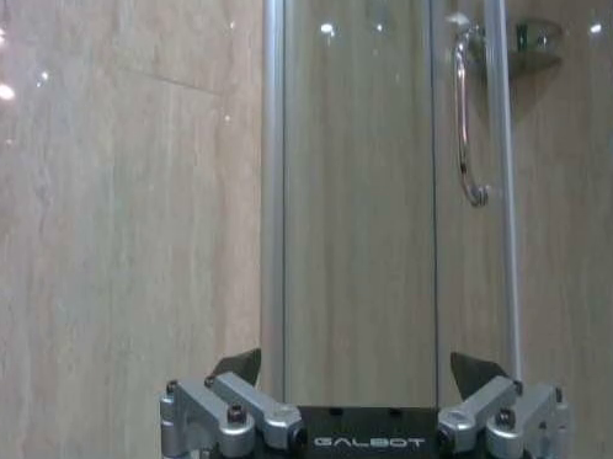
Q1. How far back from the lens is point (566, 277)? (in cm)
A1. 108.6 centimetres

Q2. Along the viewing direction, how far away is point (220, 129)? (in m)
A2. 0.754 metres

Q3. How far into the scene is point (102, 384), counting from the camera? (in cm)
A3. 62.9 centimetres

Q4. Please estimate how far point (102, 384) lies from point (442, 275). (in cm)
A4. 51.4 centimetres

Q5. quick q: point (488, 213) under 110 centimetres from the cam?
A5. yes

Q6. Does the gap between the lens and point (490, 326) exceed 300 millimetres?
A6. yes

